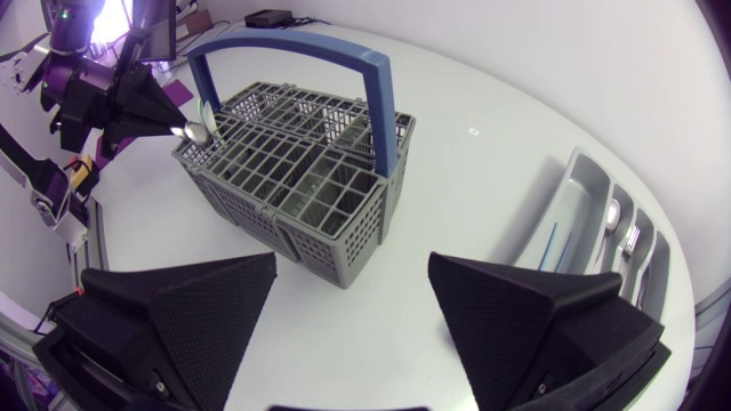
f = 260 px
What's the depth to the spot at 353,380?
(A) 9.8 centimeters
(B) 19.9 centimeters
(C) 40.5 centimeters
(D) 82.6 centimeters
B
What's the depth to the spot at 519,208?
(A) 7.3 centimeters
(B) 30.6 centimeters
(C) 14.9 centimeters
B
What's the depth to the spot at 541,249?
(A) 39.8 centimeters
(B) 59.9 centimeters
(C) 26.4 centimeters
C
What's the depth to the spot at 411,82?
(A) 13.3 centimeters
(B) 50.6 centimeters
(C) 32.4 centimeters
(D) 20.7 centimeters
B
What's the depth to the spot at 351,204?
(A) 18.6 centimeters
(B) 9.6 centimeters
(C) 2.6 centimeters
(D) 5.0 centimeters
A
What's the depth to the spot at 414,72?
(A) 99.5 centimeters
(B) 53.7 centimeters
B
